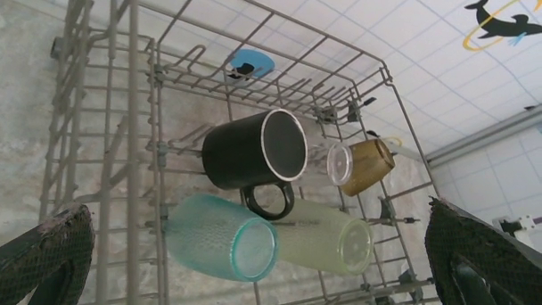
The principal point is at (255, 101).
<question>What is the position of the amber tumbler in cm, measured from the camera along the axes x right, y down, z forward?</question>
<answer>15.7, 9.2, 50.4</answer>
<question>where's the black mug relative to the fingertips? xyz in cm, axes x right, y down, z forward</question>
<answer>-0.4, 1.6, 26.0</answer>
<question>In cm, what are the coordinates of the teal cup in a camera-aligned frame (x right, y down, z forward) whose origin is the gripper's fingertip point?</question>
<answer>-3.1, 8.3, 20.4</answer>
